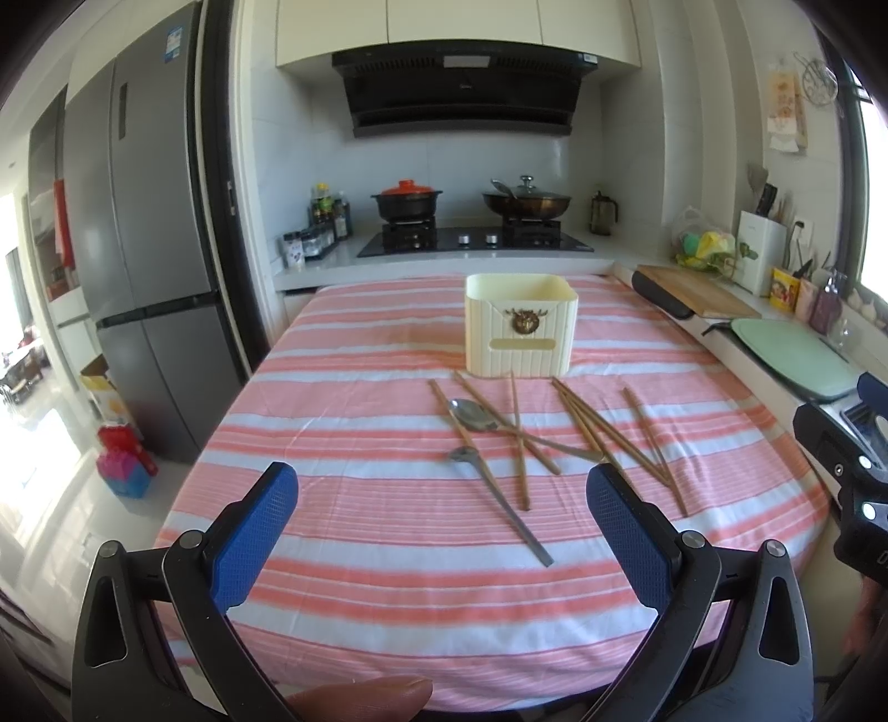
**I'm curious how wide the cream utensil holder is. Use a full sentence.**
The breadth of the cream utensil holder is about 15.4 cm.

**How much distance separates the camera from the grey fridge? Use a full sentence.**
From the viewpoint of this photo, the grey fridge is 75.6 cm away.

**If you measured straight from the metal spoon at pixel (467, 455) to the grey fridge at pixel (159, 244) with a ruler, what would you get? Use a full sentence.**
The real-world distance between the metal spoon at pixel (467, 455) and the grey fridge at pixel (159, 244) is approximately 110.8 cm.

**Distance of the metal spoon at pixel (467, 455) from the lens? Use a full sentence.**
The distance from the camera to the metal spoon at pixel (467, 455) is 37.7 cm.

